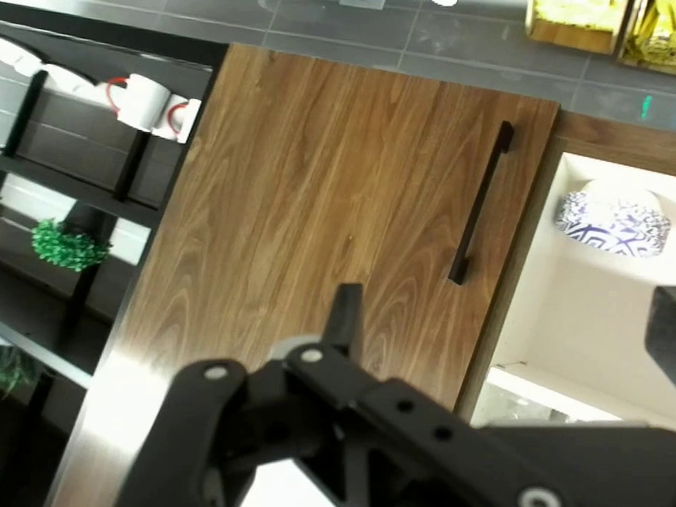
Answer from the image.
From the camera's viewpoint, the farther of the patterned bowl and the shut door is the shut door.
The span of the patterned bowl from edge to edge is 3.5 in.
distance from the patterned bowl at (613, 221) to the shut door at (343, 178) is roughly 15.1 in
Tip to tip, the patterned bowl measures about 5.4 in.
